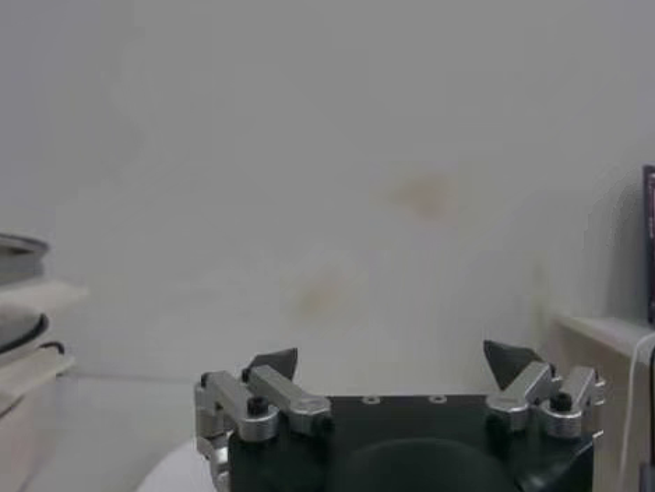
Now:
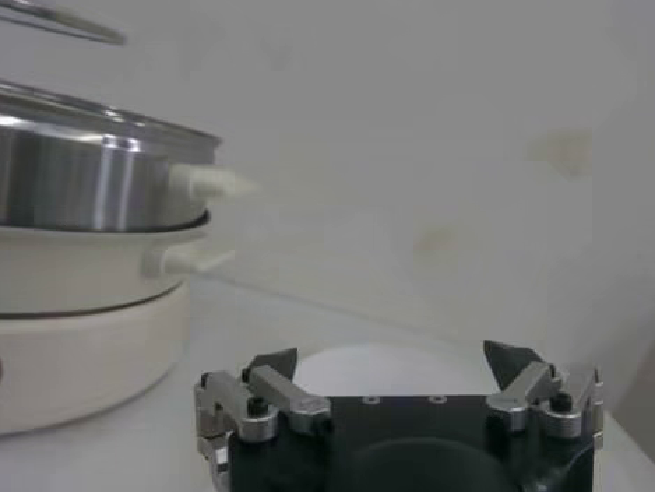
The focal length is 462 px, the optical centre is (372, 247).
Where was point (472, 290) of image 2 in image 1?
[359, 338]
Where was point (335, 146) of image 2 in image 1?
[201, 222]
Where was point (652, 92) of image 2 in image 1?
[487, 133]
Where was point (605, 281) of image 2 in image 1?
[480, 308]
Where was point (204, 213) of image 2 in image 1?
[38, 323]
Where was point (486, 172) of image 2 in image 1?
[352, 226]
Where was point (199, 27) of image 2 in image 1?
[42, 125]
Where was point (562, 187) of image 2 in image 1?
[424, 229]
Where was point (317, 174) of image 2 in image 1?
[187, 252]
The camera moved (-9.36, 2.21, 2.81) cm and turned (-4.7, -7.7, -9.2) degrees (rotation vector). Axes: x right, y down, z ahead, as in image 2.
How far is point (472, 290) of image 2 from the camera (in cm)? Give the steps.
Same point in image 1: (359, 338)
Lens distortion: small
With the camera's turn undone = (359, 338) rotated by (4.7, 7.7, 9.2) degrees = (410, 301)
Parallax in x = 410 - 472 = -62 px
Pixels from centre = 410 - 372 = 38 px
Depth = (focal length * move right - pixels from centre * move ahead) / parallax = (462 * (-9.36) - 38 * 2.81) / (-62) = (-4324.32 - 106.78) / (-62) = -4431.1 / (-62) = 71.5 cm
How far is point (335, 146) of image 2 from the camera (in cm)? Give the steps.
Same point in image 1: (201, 222)
Lens distortion: small
With the camera's turn undone = (201, 222) rotated by (4.7, 7.7, 9.2) degrees = (276, 164)
Parallax in x = 276 - 335 = -59 px
Pixels from centre = 276 - 372 = -96 px
Depth = (focal length * move right - pixels from centre * move ahead) / parallax = (462 * (-9.36) - (-96) * 2.81) / (-59) = (-4324.32 - (-269.76)) / (-59) = -4054.56 / (-59) = 68.7 cm
